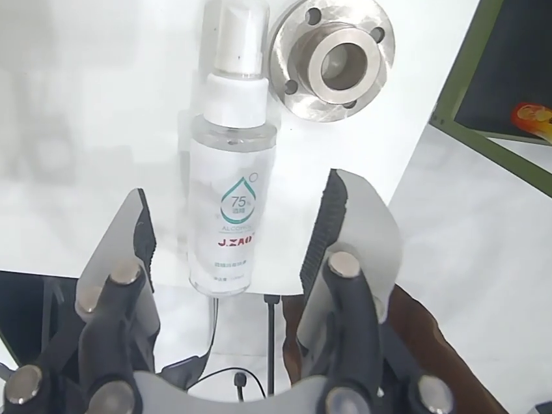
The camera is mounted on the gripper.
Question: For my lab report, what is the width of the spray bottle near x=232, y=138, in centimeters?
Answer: 3.5 centimeters

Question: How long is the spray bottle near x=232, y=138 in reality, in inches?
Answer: 5.5 inches

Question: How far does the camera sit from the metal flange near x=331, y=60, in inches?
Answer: 5.2 inches

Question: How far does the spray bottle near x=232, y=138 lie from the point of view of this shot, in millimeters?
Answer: 129 millimeters

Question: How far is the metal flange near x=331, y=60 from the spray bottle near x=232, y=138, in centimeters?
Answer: 5.4 centimeters

